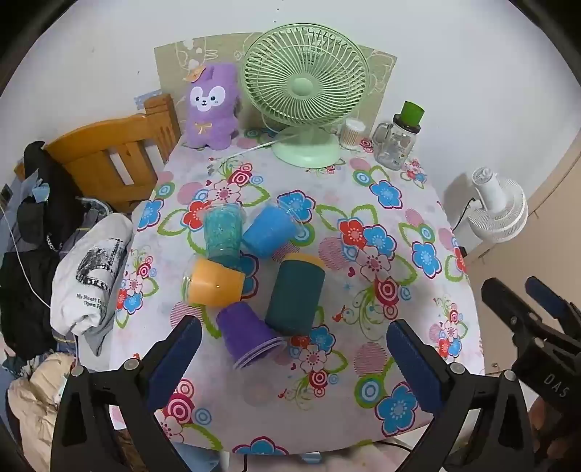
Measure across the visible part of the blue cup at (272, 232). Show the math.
Physical size ~ 6.1 cm
Edge pixels: (257, 215), (283, 244)
Apparent size = sqrt((283 - 257)**2 + (244 - 215)**2) = 39 px
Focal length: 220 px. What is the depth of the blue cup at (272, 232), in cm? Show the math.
Depth = focal length * physical size / apparent size = 220 * 6.1 / 39 = 34.4 cm
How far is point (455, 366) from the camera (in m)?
0.062
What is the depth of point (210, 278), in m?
0.281
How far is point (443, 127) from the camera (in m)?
0.516
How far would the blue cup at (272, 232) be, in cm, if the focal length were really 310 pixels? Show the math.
Depth = focal length * physical size / apparent size = 310 * 6.1 / 39 = 48.5 cm
